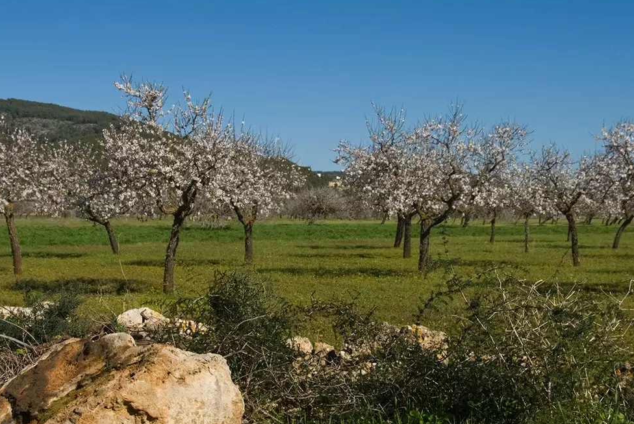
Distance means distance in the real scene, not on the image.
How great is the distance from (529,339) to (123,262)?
2826cm

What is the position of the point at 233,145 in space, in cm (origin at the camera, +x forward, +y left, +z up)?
(2638, 318, 254)

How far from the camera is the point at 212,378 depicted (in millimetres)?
4753

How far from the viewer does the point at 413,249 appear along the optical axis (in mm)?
41294

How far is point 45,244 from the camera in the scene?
46.7 m

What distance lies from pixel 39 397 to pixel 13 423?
0.23 metres

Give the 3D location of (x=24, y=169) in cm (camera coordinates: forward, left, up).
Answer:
(2771, 1161, 169)

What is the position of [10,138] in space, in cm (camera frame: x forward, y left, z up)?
(2893, 1267, 303)

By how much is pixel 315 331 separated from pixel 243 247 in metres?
31.2

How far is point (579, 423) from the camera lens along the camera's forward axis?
4924 millimetres

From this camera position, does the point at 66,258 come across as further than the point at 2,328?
Yes

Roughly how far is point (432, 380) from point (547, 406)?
1.19 m

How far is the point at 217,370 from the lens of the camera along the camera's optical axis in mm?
4854

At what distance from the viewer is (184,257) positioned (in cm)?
3551

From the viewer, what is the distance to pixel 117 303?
1576 centimetres

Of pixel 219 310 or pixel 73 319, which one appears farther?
pixel 73 319

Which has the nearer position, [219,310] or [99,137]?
[219,310]

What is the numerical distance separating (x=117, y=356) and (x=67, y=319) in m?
4.22

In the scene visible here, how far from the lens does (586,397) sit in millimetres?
5418

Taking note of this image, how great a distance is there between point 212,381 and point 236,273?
305cm

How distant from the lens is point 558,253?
39028mm

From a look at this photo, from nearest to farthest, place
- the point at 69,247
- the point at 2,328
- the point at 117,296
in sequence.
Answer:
1. the point at 2,328
2. the point at 117,296
3. the point at 69,247

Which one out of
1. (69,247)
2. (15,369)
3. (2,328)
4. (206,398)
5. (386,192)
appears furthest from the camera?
(69,247)
